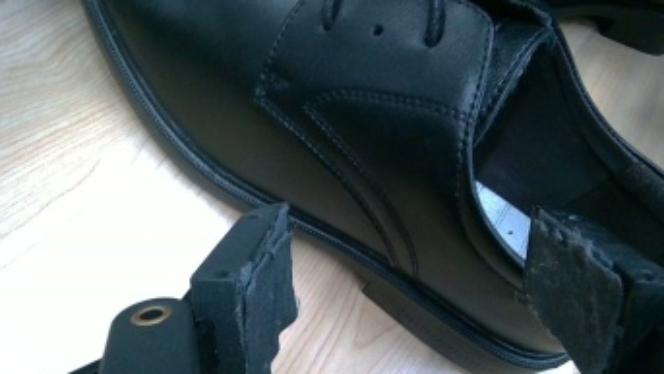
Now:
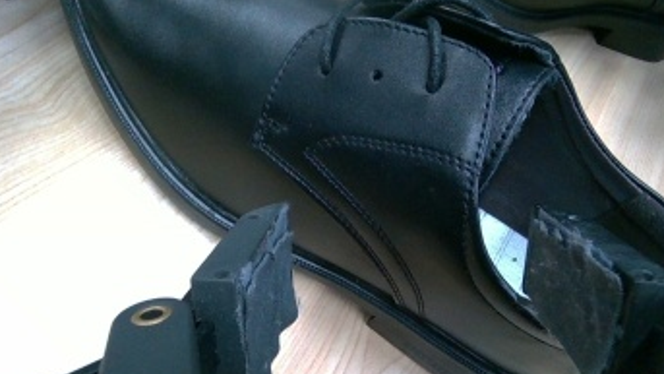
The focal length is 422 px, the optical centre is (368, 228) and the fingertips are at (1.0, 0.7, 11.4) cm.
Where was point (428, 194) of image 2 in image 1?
[424, 146]
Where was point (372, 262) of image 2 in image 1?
[368, 220]
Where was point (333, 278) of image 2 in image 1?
[330, 241]
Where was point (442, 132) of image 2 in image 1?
[439, 84]
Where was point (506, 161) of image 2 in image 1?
[503, 127]
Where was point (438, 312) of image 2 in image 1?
[432, 274]
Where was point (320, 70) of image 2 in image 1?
[322, 26]
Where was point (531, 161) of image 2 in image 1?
[529, 135]
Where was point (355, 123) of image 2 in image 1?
[354, 77]
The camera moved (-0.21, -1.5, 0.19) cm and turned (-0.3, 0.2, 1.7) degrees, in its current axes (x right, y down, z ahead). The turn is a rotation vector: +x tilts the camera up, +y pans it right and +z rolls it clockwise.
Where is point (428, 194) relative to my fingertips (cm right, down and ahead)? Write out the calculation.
In image 1: (424, 146)
Lens distortion: small
Without the rotation = (424, 146) rotated by (0.3, -0.2, -1.7) degrees = (420, 142)
Shift in y = 142 - 194 = -52 px
Pixels from centre = 142 - 228 = -86 px
Depth = (focal length · move down - pixels from centre · move ahead) / shift = (422 · (-1.5) - (-86) · 0.19) / (-52) = (-633 - (-16.34)) / (-52) = -616.66 / (-52) = 11.9 cm
Right of the camera = (x - centre x) · depth / focal length = (428 - 368) · 11.9 / 422 = 1.7 cm
Down from the camera = (y - centre y) · depth / focal length = (194 - 228) · 11.9 / 422 = -1.0 cm
Offset = (right, down, depth) - fingertips = (1.7, -1.0, 11.9) - (1.0, 0.7, 11.4) = (0.7, -1.7, 0.5) cm
Between the fingers? maybe
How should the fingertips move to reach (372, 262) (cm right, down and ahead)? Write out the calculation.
In image 1: (368, 220)
Lens distortion: small
Without the rotation = (368, 220) rotated by (0.3, -0.2, -1.7) degrees = (366, 218)
Shift in y = 218 - 262 = -44 px
Pixels from centre = 218 - 228 = -10 px
Depth = (focal length · move down - pixels from centre · move ahead) / shift = (422 · (-1.5) - (-10) · 0.19) / (-44) = (-633 - (-1.9)) / (-44) = -631.1 / (-44) = 14.3 cm
Right of the camera = (x - centre x) · depth / focal length = (372 - 368) · 14.3 / 422 = 0.1 cm
Down from the camera = (y - centre y) · depth / focal length = (262 - 228) · 14.3 / 422 = 1.2 cm
Offset = (right, down, depth) - fingertips = (0.1, 1.2, 14.3) - (1.0, 0.7, 11.4) = (-0.9, 0.5, 2.9) cm
Between the fingers? no
